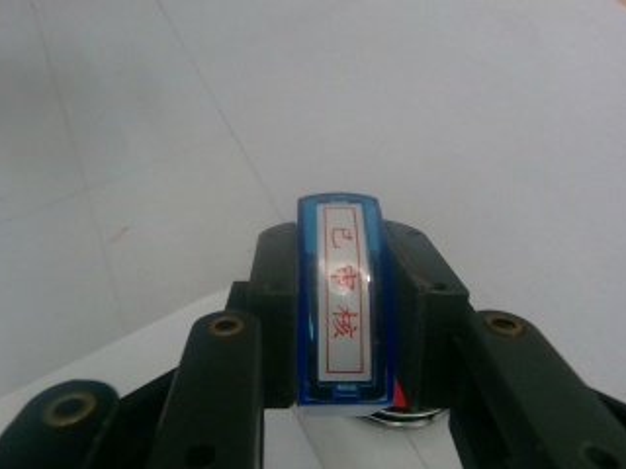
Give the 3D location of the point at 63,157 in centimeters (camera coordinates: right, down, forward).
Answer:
(-15.3, -4.7, 25.5)

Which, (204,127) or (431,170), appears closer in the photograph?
(431,170)

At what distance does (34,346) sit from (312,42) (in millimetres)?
256

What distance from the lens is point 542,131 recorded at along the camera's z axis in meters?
0.25

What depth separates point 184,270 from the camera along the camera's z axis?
0.21 m

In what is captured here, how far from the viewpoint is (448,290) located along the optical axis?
0.07m

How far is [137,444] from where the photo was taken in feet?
0.20

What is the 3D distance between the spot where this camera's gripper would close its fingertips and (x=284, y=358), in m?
0.04

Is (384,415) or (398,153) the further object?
(398,153)

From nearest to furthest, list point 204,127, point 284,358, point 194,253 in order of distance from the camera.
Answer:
1. point 284,358
2. point 194,253
3. point 204,127

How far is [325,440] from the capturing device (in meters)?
0.17

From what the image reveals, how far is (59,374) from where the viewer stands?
0.19m

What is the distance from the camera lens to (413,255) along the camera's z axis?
0.09 m

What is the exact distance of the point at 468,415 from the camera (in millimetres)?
71

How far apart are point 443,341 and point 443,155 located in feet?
0.62

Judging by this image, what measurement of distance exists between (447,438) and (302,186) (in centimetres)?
14.1

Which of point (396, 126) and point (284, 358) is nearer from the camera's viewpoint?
point (284, 358)

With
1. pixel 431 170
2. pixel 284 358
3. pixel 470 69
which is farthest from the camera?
pixel 470 69

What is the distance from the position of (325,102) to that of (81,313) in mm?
186

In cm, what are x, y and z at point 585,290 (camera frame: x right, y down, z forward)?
(12.7, 2.6, 20.1)

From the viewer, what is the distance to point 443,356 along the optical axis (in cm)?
7.7

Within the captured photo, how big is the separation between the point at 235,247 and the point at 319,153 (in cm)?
7.7

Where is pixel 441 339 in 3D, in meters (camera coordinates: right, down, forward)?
(0.023, 0.019, 0.076)

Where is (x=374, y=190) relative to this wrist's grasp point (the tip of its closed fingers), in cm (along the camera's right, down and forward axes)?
(2.8, -3.1, 12.3)

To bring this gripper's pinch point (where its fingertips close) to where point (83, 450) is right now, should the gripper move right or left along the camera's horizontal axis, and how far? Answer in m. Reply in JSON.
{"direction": "left", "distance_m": 0.033}

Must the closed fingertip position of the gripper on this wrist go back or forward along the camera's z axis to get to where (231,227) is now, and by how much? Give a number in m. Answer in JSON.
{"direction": "forward", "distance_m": 0.113}

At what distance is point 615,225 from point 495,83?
0.379 ft
